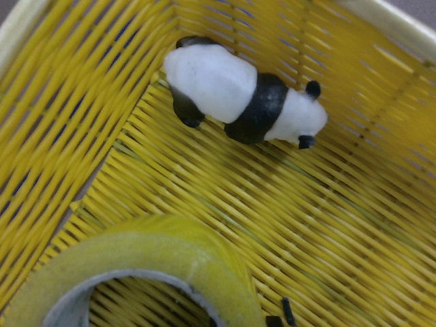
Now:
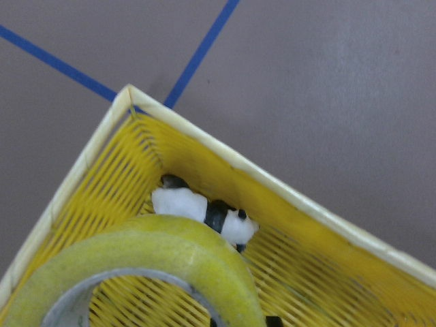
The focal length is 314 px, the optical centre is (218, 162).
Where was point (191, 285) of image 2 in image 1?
moved
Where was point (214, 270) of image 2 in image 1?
moved
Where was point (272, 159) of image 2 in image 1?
out of view
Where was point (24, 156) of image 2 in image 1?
out of view
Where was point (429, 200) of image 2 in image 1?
out of view
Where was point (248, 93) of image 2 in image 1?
out of view
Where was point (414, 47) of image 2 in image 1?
out of view
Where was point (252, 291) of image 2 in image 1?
moved
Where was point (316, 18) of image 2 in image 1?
out of view
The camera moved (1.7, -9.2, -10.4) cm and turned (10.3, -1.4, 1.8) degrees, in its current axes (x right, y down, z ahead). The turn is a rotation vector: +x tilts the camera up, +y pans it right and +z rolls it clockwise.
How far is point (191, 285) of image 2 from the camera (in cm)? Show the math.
Match in image 1: it moved, so can't triangulate
Depth by eye ~ 11.4 cm
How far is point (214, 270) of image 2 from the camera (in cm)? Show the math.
Match in image 1: it moved, so can't triangulate
Depth by eye ~ 11.5 cm
